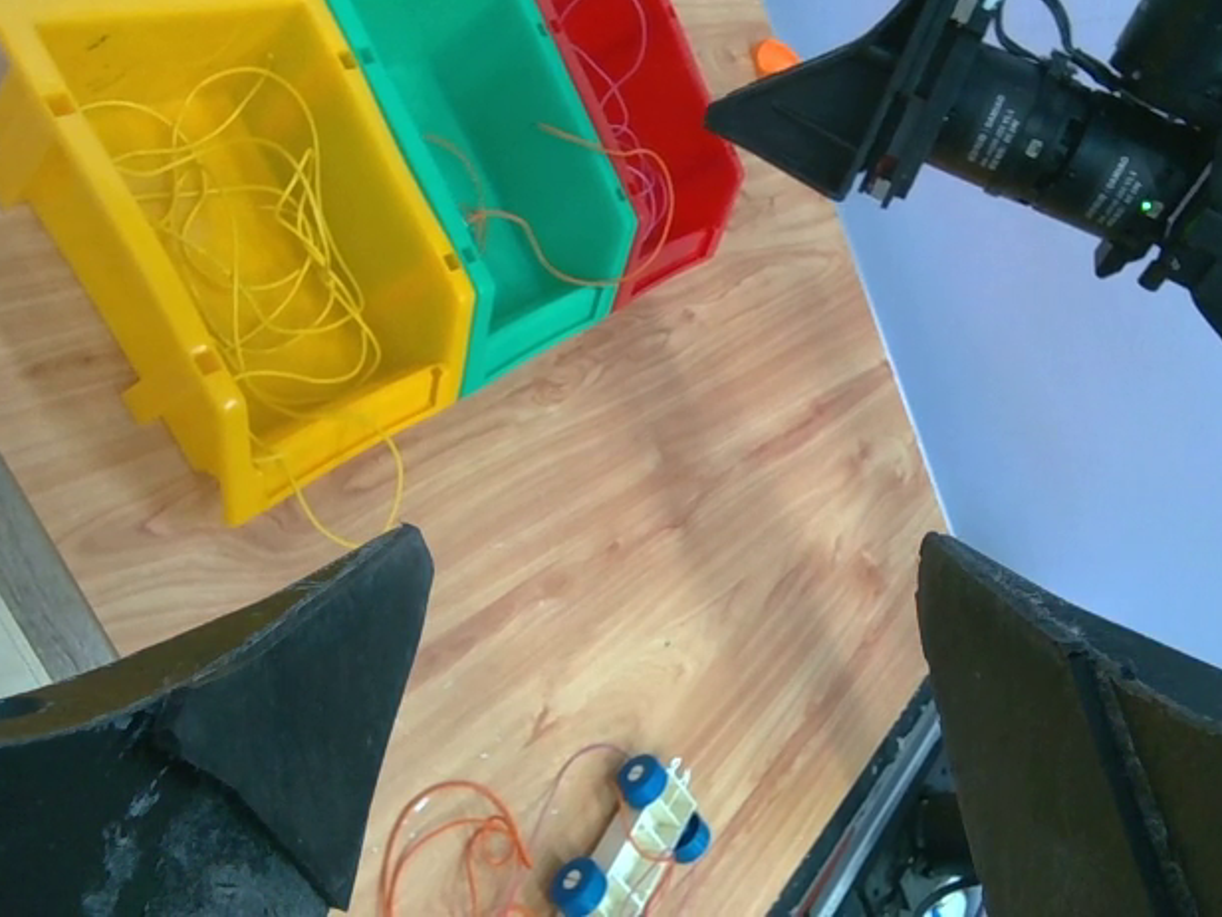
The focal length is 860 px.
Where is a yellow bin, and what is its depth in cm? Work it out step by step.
Position in the image: (219, 58)
Edge pixels: (79, 278), (381, 115)
Size in the image = √((381 - 79)² + (278 - 115)²) = 343 px
Actual size ≈ 12.9 cm
Depth = focal length × actual size / size in the image = 860 × 12.9 / 343 = 32.3 cm
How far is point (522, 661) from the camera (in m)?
0.45
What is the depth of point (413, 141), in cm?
35.8
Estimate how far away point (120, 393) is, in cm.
33.1
